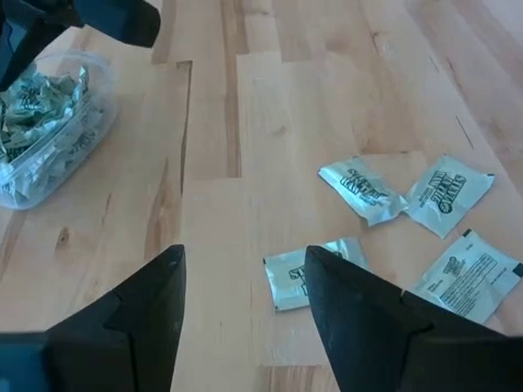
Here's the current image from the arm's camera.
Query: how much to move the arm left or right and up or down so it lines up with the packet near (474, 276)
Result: right by 13 cm and down by 5 cm
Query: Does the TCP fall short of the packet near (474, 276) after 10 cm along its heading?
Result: no
